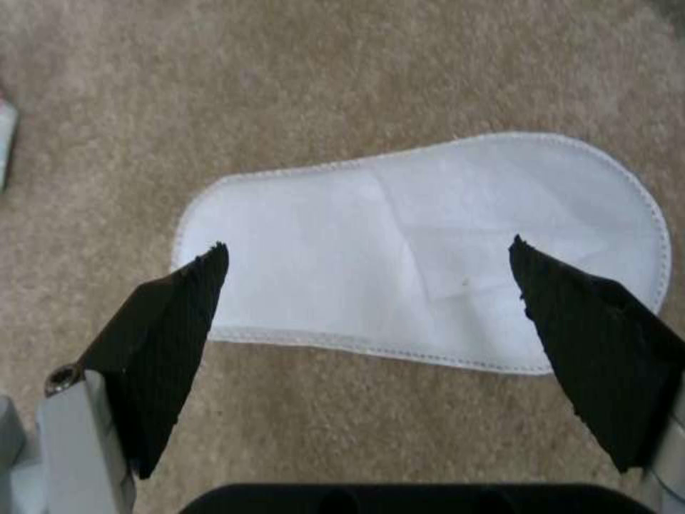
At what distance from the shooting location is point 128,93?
0.918ft

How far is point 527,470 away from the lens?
0.560 feet

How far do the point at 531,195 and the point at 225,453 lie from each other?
0.680ft

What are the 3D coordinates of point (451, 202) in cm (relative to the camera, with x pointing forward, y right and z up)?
(21.0, 6.5, 2.5)

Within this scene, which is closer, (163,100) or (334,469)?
(334,469)

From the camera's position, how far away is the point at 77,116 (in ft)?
0.913

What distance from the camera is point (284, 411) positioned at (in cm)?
19.4

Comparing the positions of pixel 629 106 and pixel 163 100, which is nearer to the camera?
pixel 629 106

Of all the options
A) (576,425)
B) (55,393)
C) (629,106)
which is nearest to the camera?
(55,393)

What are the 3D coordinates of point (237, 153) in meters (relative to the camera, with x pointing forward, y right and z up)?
(0.249, -0.076, 0.057)

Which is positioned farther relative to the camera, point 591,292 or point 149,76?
point 149,76

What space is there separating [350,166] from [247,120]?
8.6 centimetres

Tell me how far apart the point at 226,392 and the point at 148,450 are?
0.129 m

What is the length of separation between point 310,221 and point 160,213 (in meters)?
0.110

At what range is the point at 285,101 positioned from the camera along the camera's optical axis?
258mm

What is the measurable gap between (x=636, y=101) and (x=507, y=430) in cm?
18.2

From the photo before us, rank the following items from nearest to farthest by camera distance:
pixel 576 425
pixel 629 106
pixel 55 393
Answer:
pixel 55 393, pixel 576 425, pixel 629 106

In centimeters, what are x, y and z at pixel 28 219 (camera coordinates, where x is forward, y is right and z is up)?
(25.5, -23.3, 2.2)

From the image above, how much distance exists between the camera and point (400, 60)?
0.844 ft

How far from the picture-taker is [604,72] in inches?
9.11

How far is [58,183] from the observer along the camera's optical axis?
0.261 m

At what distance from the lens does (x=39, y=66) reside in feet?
0.981

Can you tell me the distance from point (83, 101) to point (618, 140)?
1.288ft
